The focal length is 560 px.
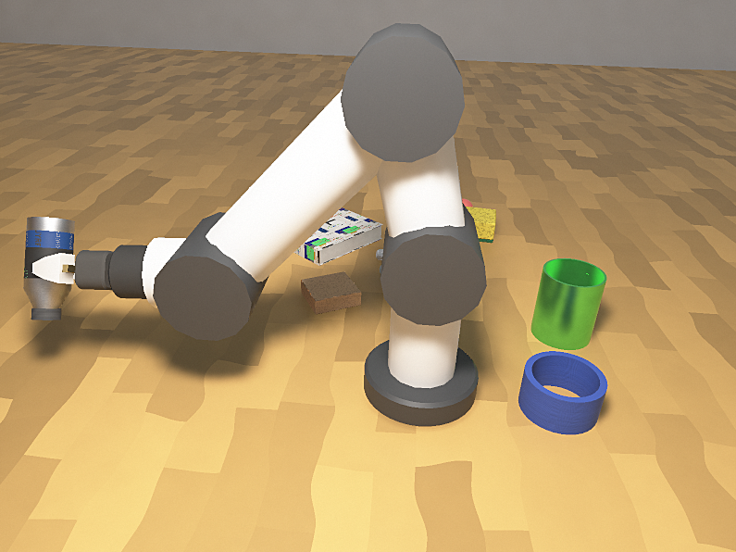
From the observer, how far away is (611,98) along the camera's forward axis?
2.297 m

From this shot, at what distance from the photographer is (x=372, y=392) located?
2.131 feet

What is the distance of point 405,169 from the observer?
20.40 inches

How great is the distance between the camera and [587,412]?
0.618m

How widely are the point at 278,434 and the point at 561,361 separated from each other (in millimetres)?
349

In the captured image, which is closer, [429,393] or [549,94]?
[429,393]

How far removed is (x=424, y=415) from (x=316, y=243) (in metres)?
0.439

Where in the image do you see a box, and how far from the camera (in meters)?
(330, 293), 0.839 meters

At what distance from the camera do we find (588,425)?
631mm

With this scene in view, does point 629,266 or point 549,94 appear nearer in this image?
point 629,266

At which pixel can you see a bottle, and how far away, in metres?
(40,247), 0.623 metres

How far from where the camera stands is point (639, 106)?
2.186 meters

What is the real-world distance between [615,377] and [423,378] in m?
0.271

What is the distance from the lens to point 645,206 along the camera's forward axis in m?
1.255

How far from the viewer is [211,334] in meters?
0.607

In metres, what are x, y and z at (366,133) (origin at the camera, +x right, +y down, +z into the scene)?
(-0.002, -0.123, 0.487)

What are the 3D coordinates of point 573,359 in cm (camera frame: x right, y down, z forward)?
(24.8, 10.1, 67.7)

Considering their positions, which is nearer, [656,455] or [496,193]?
[656,455]

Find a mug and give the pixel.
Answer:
[567, 304]

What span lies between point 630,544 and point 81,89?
7.677 ft
